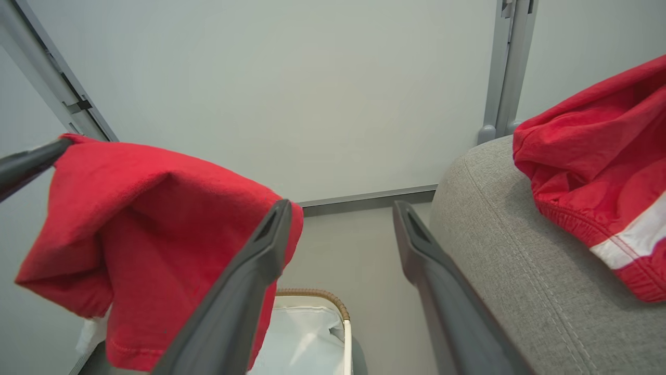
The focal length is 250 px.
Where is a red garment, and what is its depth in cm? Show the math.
Pixel: (141, 229)
Edges: (64, 307), (181, 153)
Apparent size = √((181 - 64)² + (307 - 153)²) = 193 px
Physical size ≈ 12.3 cm
Depth = focal length × physical size / apparent size = 250 × 12.3 / 193 = 15.9 cm
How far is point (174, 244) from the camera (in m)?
0.184
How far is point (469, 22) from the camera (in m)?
0.488
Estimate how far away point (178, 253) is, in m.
0.186
